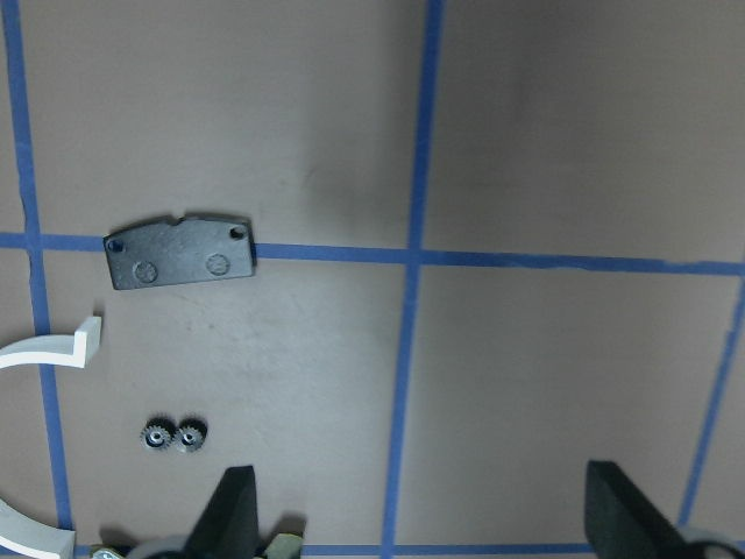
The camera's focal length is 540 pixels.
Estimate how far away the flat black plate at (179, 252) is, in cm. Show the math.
Real size: about 10.0 cm
Opposite edges: (106, 256), (252, 241)
Size in the image = sqrt((252 - 106)^2 + (256 - 241)^2) = 147 px
Depth = focal length * real size / size in the image = 540 * 10.0 / 147 = 36.7 cm
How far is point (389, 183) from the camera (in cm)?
38.1
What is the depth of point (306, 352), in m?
0.410
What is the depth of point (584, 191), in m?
0.390
